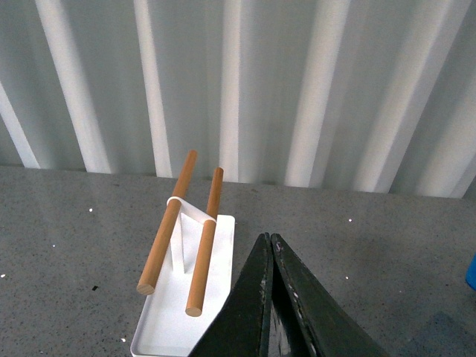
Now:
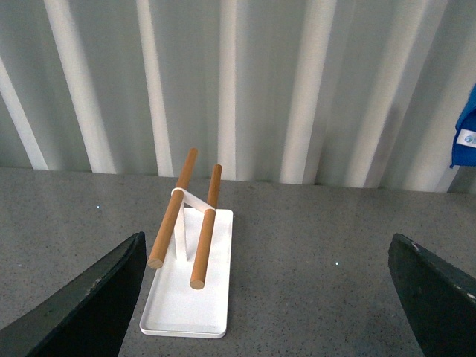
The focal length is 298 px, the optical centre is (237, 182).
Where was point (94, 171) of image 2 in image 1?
[88, 170]
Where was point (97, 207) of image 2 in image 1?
[90, 210]
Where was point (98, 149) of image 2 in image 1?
[92, 147]
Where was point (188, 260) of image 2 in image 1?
[186, 273]
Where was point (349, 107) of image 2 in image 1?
[361, 106]
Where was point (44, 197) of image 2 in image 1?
[34, 199]
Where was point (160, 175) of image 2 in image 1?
[158, 175]
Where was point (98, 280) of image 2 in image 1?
on the gripper
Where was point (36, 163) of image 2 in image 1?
[26, 161]
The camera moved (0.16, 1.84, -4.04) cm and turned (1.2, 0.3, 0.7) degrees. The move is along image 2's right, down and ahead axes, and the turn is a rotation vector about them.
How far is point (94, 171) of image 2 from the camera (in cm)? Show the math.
Same point in image 1: (88, 170)
Lens distortion: small
With the camera's turn undone = (88, 170) rotated by (-1.2, -0.3, -0.7) degrees = (86, 178)
Disparity in x = 86 - 94 = -8 px, too small to triangulate
Estimated depth ≈ 70.0 cm
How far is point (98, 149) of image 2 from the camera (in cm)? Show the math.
Same point in image 1: (92, 147)
Lens distortion: small
With the camera's turn undone = (92, 147) rotated by (-1.2, -0.3, -0.7) degrees = (90, 155)
Disparity in x = 90 - 98 = -8 px, too small to triangulate
Estimated depth ≈ 65.1 cm
